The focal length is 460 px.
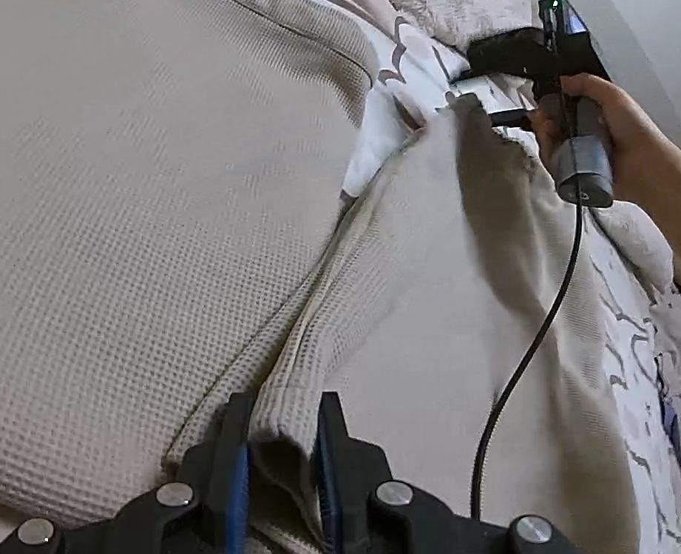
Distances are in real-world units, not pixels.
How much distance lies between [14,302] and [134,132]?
80mm

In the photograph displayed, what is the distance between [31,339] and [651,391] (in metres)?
0.817

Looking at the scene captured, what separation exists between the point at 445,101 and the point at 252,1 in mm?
336

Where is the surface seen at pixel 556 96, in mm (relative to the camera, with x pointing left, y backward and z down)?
(-171, -305, -139)

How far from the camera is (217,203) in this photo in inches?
6.26

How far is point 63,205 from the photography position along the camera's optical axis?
11.1 centimetres

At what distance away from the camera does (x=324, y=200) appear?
21.1 centimetres

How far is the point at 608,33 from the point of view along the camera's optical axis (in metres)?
1.054

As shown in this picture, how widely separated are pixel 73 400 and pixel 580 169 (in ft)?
0.966

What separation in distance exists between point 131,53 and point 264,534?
7.26 inches

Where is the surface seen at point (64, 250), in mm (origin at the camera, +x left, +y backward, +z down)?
(74, -106, -8)

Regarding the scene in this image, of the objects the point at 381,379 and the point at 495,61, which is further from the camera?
the point at 495,61

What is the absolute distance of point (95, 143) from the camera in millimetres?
128

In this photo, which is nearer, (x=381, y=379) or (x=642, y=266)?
(x=381, y=379)

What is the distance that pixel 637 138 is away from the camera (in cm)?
26.5

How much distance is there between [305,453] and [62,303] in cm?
7.1

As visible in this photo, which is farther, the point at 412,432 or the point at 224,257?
the point at 412,432

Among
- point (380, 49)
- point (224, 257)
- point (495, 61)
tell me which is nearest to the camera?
point (224, 257)

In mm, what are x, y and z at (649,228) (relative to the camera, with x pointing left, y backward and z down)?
(-662, -796, -107)

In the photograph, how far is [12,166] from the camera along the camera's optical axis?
0.329ft

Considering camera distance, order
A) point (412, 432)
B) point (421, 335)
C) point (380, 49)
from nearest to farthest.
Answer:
point (412, 432), point (421, 335), point (380, 49)

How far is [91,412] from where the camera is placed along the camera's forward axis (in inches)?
3.61

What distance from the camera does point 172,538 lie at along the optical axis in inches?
2.55
